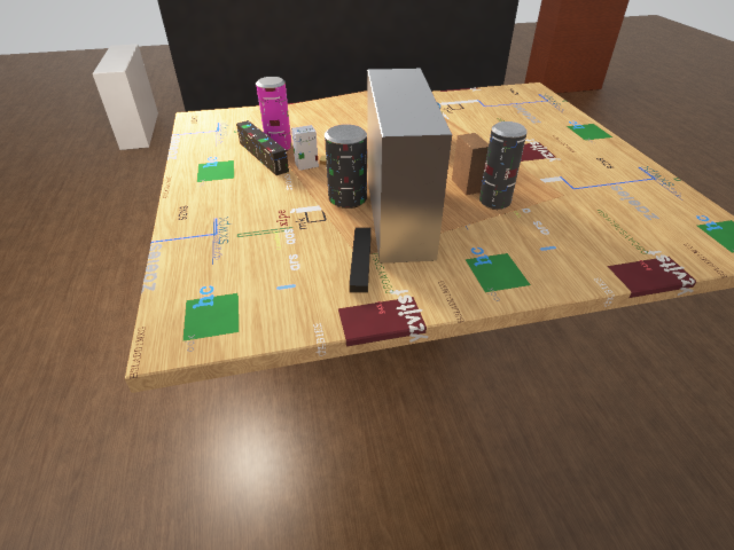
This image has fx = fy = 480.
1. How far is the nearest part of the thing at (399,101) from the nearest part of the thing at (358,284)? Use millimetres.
7 mm
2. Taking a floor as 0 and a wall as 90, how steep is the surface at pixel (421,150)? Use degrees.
90°
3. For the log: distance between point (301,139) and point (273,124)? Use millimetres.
89 mm
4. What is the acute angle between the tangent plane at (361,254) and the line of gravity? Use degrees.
90°
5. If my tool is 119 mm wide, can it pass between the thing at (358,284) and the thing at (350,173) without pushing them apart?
no
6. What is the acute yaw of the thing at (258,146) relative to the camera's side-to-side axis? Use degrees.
55°
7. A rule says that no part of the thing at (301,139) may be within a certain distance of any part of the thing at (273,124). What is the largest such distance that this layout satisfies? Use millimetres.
54 mm
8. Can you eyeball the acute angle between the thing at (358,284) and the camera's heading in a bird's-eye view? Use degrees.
2°
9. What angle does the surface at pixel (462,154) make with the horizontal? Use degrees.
90°
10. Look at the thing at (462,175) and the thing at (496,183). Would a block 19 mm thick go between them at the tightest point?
no
